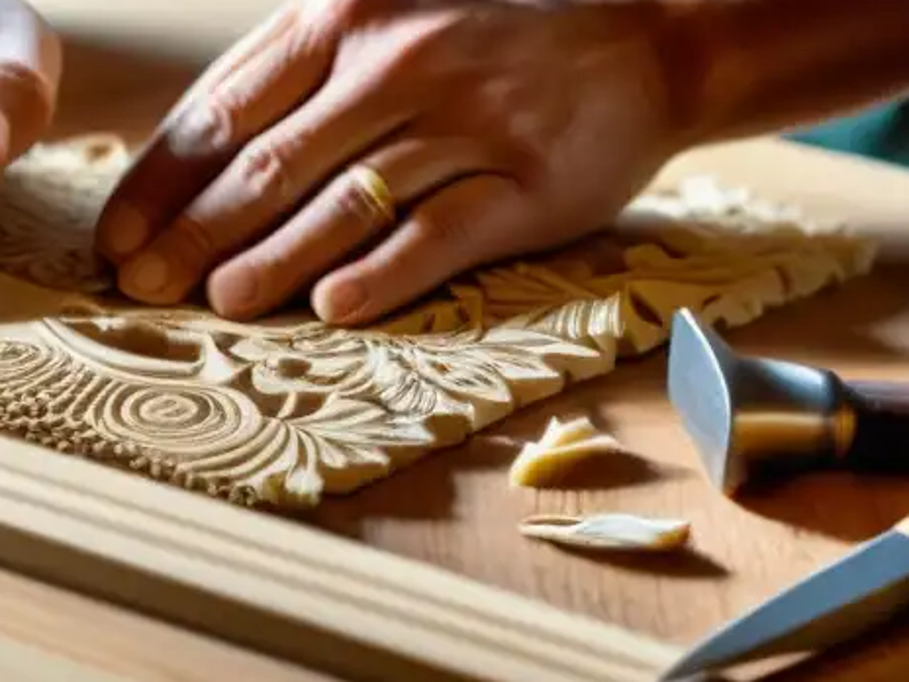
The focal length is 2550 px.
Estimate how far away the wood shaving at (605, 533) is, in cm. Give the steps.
Endpoints: (521, 533), (691, 533)
True span ~ 5.7 cm
Span in the image = 691 - 521 = 170 px
Depth = focal length * true span / span in the image = 2550 * 5.7 / 170 = 85.5 cm
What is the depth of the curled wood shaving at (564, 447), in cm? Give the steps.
Endpoints: (512, 484), (609, 434)
True span ~ 3.9 cm
Span in the image = sqrt((609 - 512)**2 + (484 - 434)**2) = 109 px
Depth = focal length * true span / span in the image = 2550 * 3.9 / 109 = 91.2 cm
